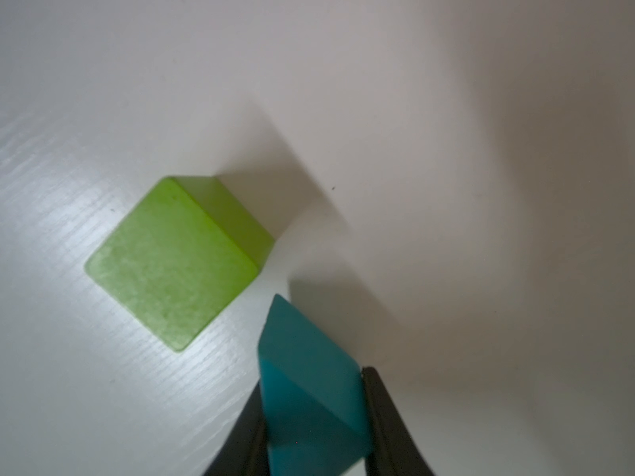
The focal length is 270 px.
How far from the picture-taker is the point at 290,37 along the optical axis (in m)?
0.08

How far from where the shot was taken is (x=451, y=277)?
0.343 feet

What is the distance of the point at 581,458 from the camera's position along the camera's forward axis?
0.13 metres

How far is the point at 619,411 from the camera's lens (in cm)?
12.5

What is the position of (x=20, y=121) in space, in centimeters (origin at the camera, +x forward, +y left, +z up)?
(7.9, 9.0, 3.3)

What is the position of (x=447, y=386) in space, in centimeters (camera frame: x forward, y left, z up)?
(11.4, -5.5, -5.8)

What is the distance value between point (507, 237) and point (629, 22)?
7.9 centimetres

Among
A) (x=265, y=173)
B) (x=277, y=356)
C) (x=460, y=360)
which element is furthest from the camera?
(x=460, y=360)

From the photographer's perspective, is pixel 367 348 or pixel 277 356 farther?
pixel 367 348

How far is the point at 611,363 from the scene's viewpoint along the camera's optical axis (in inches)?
4.72

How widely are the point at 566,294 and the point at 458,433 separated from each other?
71mm

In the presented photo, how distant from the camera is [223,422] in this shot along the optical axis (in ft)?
0.35

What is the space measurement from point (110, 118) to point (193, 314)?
6.4cm

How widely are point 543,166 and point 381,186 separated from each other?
0.200ft

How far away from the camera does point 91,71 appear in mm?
79

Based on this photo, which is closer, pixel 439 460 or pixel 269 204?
pixel 269 204

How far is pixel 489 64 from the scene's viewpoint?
0.297ft

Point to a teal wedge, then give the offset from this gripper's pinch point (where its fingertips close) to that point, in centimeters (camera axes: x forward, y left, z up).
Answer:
(309, 371), offset (-2.3, 0.1, 1.6)
